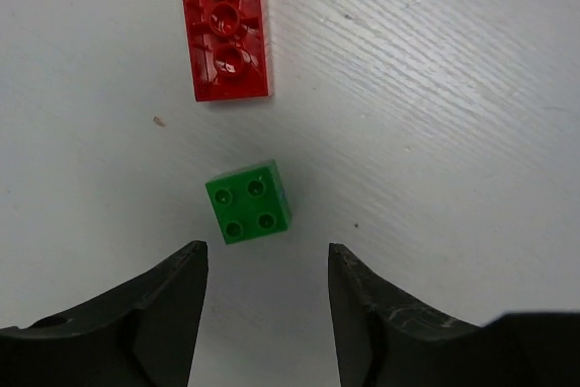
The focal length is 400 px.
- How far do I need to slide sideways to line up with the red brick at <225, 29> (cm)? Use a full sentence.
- Relative to the jaws, the side-to-side position of the red brick at <225, 29> is 1.8 cm to the left.
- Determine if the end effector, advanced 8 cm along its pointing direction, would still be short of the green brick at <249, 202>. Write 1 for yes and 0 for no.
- 0
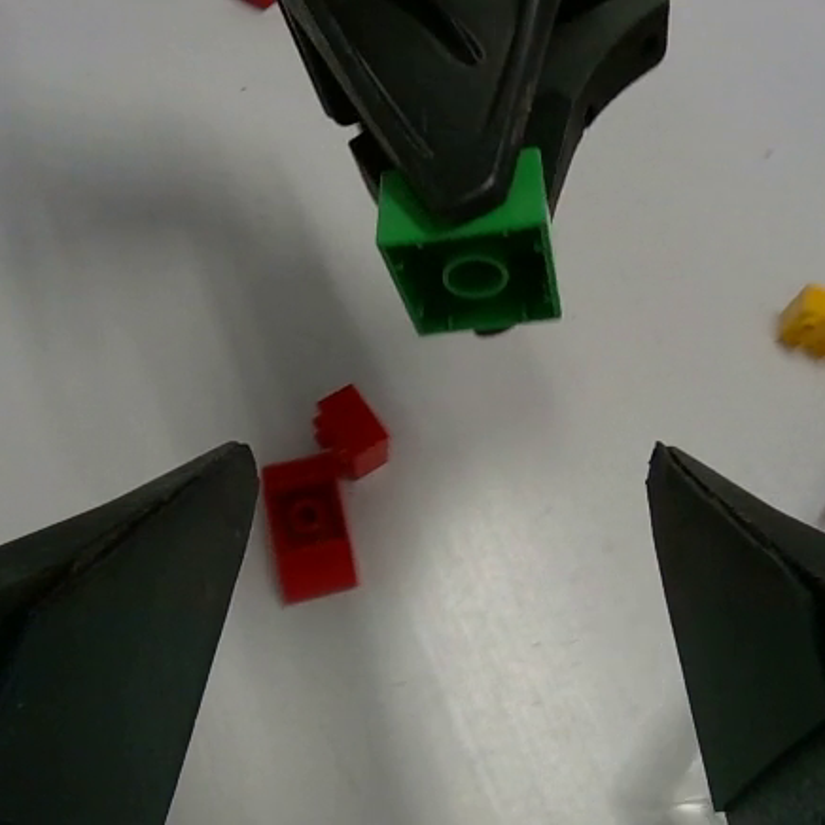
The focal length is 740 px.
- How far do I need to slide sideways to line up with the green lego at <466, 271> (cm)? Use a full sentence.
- Relative to the jaws, the side-to-side position of the green lego at <466, 271> is 0.3 cm to the right.
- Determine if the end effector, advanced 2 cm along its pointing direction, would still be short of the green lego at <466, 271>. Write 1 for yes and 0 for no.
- 1
